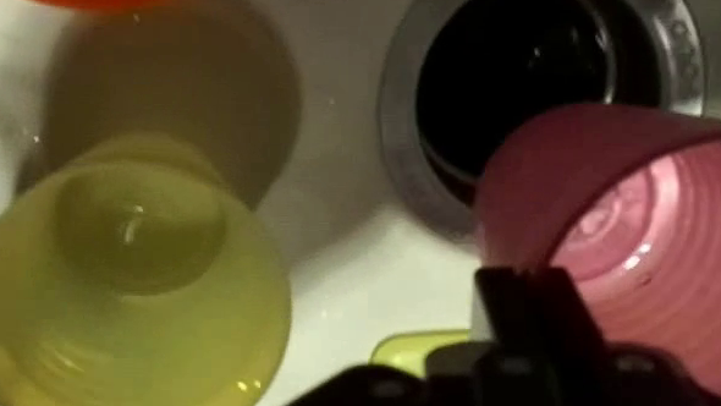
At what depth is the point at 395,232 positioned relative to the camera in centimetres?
30.8

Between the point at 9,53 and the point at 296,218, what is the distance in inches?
4.02

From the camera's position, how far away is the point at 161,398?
0.822 ft

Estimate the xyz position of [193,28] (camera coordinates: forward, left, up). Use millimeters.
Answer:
(278, 51, 54)

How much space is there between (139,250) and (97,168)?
0.101 feet

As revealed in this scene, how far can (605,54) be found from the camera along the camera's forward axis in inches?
12.12

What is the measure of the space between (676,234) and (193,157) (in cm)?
14.7

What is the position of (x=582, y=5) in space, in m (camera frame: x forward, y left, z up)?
(0.302, -0.074, 0.066)

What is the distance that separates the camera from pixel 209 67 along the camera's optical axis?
282 millimetres

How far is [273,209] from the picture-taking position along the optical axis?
0.298 meters

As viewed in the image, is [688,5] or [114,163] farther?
[688,5]

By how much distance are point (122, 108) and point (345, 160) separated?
2.87 inches

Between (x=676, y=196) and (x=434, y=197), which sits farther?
(x=434, y=197)

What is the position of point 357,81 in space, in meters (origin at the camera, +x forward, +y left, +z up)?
(0.291, 0.001, 0.039)

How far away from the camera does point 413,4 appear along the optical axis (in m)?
0.287

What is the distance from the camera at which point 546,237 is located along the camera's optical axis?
16.6cm

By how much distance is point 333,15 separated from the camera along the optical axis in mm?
284

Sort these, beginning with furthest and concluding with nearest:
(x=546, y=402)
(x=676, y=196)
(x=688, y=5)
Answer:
(x=688, y=5), (x=676, y=196), (x=546, y=402)

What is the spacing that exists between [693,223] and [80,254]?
181 mm

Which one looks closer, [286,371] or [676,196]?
[676,196]

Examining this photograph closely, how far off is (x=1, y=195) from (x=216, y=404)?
0.323ft

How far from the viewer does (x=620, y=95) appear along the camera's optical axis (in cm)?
31.3

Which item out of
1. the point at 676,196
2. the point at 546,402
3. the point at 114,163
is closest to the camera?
the point at 546,402
